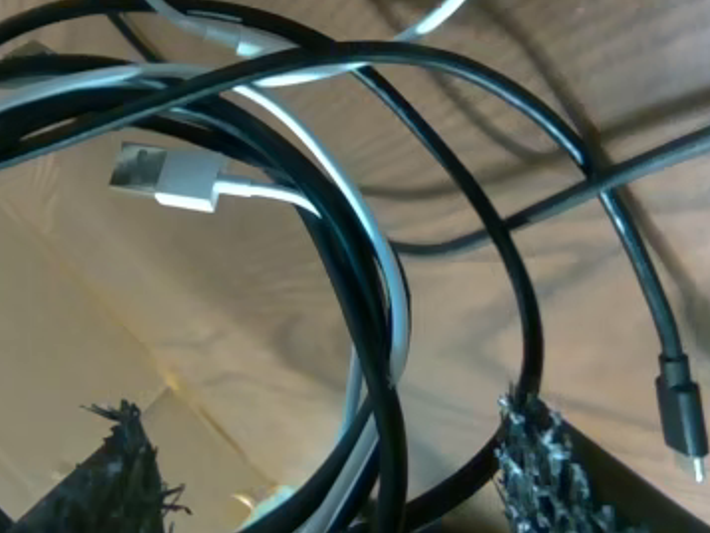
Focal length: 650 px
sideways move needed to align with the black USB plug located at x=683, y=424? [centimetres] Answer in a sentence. Measured left/right from the fingertips, the black USB plug located at x=683, y=424 sits 10.0 cm to the right.
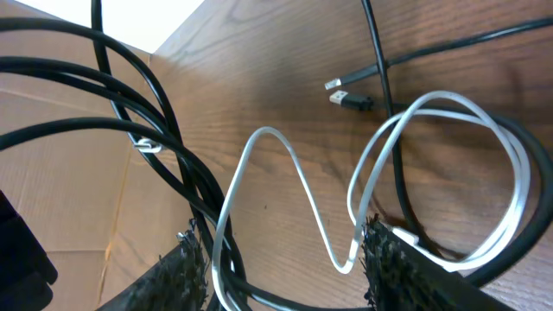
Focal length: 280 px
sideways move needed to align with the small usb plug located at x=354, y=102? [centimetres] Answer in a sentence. Measured left/right from the fingertips, the small usb plug located at x=354, y=102 sits 6.2 cm to the right.
